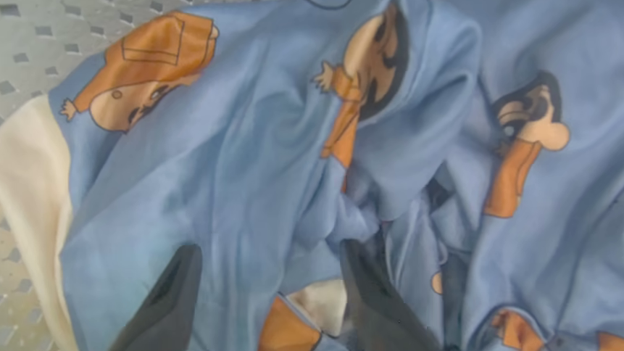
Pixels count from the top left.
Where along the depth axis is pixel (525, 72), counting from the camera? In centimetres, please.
12.4 cm

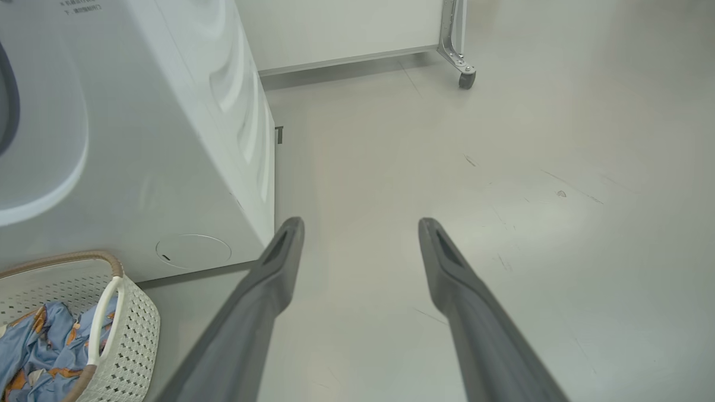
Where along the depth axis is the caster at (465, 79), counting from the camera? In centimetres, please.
88.4 cm

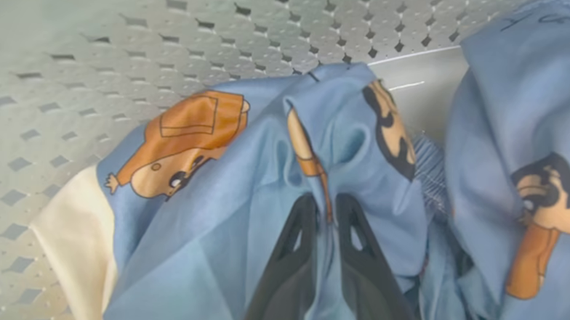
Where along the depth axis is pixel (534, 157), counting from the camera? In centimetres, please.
10.0 cm

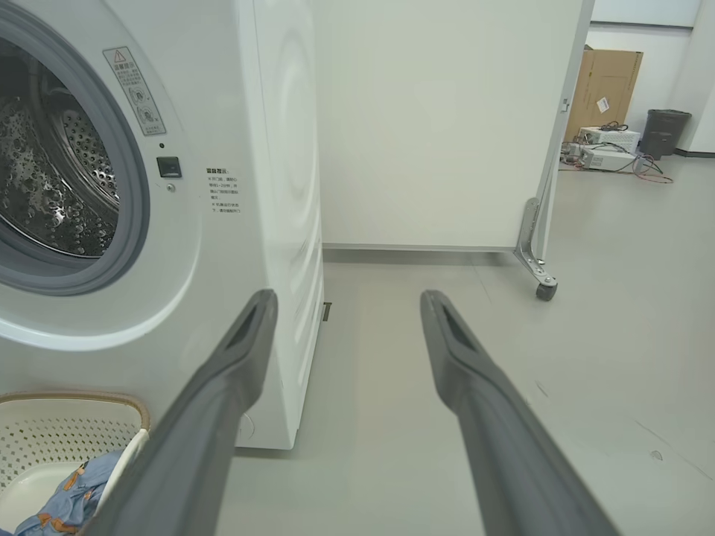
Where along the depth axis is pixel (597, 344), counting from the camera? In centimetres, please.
83.1 cm

